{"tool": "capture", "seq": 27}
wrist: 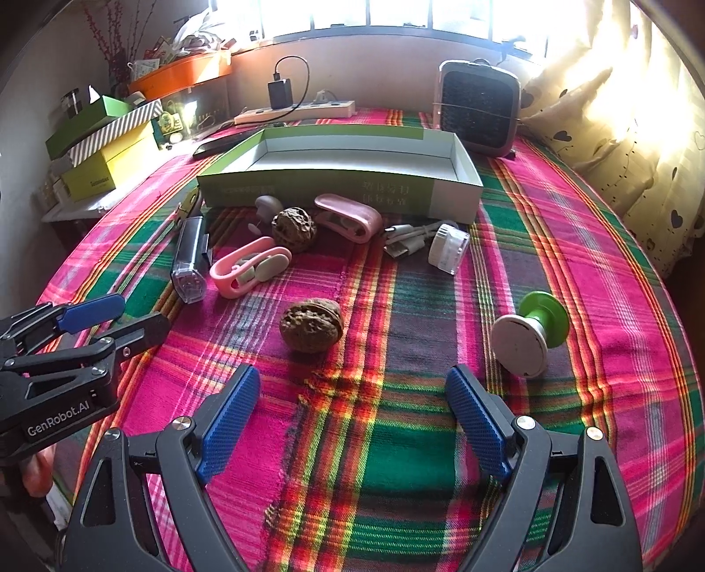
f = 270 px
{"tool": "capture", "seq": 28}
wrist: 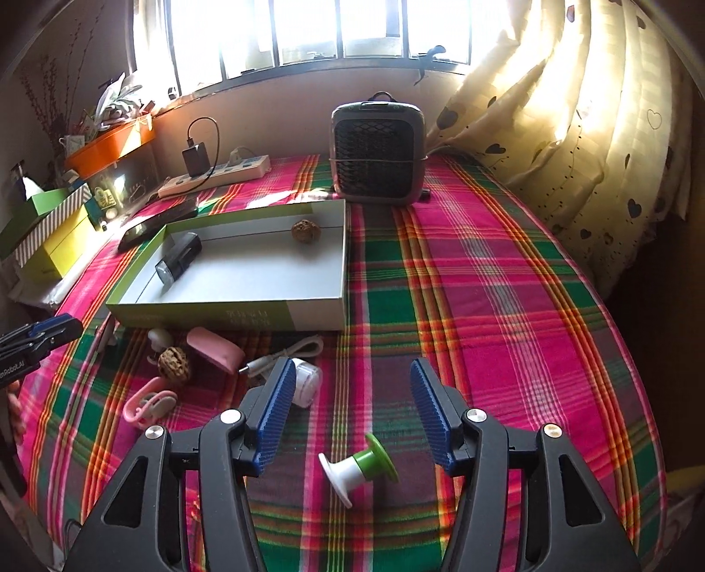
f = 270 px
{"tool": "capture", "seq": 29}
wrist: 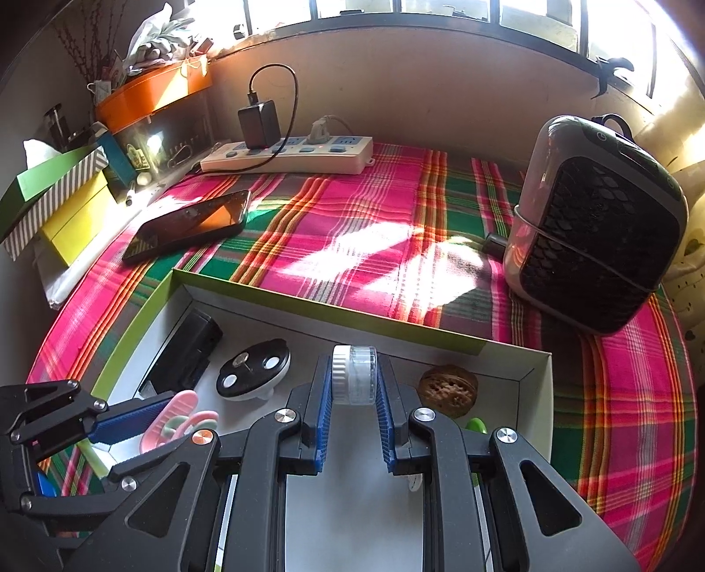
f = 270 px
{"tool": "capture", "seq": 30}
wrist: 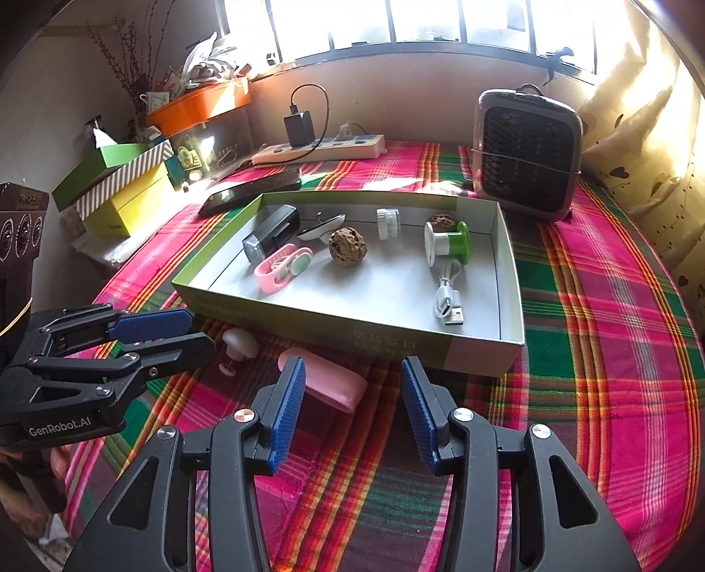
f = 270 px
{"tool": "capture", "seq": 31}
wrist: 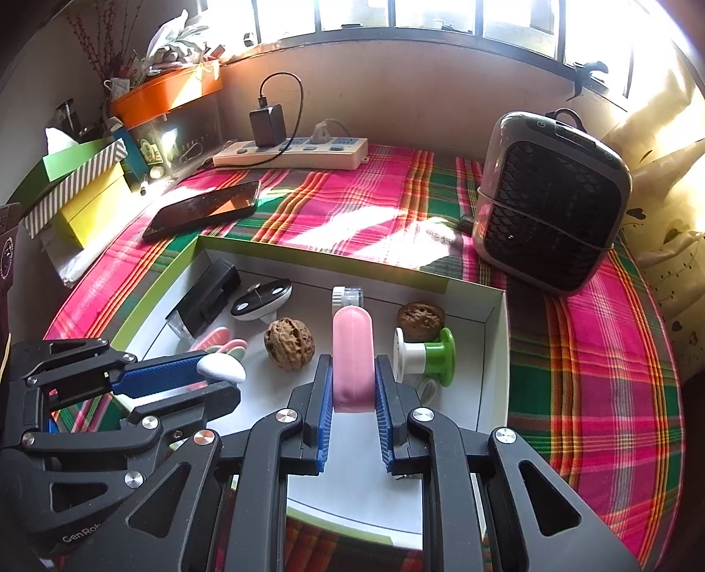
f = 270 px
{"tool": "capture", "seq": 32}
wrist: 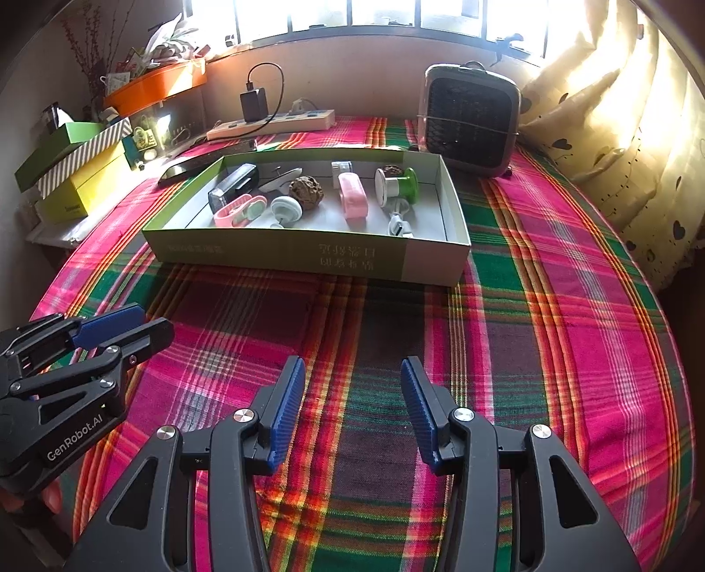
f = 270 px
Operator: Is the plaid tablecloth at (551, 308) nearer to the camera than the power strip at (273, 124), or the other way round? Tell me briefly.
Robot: Closer: the plaid tablecloth
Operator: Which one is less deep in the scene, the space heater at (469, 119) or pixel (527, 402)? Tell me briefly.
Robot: Pixel (527, 402) sits closer.
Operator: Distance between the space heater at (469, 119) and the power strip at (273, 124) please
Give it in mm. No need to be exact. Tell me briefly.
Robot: Somewhere around 342 mm.
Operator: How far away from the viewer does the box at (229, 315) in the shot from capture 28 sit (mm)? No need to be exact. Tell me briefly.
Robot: Estimated at 190 mm.
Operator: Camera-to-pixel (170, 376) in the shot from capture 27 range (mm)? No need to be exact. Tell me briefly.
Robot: Roughly 120 mm from the viewpoint.
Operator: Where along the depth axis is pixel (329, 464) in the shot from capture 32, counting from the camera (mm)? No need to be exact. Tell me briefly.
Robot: I'd say 105 mm.
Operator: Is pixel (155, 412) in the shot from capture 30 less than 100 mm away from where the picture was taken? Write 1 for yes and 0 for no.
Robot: 0
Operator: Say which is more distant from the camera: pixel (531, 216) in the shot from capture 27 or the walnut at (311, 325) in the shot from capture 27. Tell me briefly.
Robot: Pixel (531, 216) in the shot from capture 27 is further.
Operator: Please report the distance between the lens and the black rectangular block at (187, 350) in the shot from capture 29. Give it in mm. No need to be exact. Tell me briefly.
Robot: The black rectangular block at (187, 350) in the shot from capture 29 sits about 135 mm away.
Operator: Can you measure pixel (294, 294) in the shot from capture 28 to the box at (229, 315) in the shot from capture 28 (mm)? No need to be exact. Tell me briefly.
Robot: ~62 mm
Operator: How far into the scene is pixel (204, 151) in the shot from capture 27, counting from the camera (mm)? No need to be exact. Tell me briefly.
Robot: Approximately 341 mm.
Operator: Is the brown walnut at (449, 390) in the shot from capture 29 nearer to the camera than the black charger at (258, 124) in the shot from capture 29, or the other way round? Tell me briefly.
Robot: The brown walnut is closer.
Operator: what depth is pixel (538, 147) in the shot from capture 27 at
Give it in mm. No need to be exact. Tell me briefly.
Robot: Somewhere near 397 mm.
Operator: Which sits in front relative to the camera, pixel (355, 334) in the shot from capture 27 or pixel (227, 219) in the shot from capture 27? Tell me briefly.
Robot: Pixel (355, 334) in the shot from capture 27 is closer to the camera.
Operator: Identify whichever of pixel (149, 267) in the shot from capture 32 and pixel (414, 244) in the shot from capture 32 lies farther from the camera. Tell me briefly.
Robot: Pixel (149, 267) in the shot from capture 32 is farther.
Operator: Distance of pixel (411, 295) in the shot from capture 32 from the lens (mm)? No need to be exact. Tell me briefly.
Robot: Approximately 166 mm.
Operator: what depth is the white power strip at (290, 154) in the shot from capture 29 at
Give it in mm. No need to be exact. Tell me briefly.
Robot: 299 mm or so.
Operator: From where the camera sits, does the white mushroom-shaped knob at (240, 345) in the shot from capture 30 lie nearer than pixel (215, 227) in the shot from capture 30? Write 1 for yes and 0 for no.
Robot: 1
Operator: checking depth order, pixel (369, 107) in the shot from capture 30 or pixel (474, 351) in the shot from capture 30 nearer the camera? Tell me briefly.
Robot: It looks like pixel (474, 351) in the shot from capture 30 is nearer.
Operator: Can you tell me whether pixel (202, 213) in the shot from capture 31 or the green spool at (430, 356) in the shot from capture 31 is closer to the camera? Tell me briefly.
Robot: The green spool at (430, 356) in the shot from capture 31 is nearer.
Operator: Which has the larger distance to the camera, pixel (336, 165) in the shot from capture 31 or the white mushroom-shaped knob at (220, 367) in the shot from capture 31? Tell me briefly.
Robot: Pixel (336, 165) in the shot from capture 31.
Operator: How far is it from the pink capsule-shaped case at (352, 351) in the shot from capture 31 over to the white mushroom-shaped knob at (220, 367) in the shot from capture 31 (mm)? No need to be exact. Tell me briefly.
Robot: Roughly 65 mm in a straight line.
